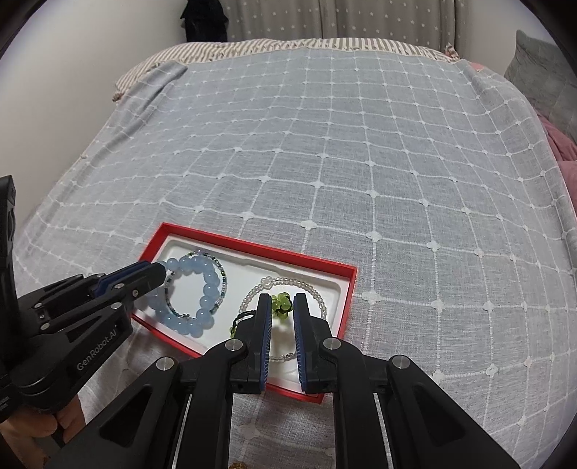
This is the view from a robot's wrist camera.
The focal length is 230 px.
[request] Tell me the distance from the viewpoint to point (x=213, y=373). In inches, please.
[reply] approximately 2.3 inches
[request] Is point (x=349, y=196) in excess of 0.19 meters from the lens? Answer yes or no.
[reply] yes
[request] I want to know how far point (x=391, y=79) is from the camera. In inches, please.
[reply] approximately 17.9 inches
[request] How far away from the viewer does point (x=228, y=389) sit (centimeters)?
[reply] approximately 5.6 centimeters
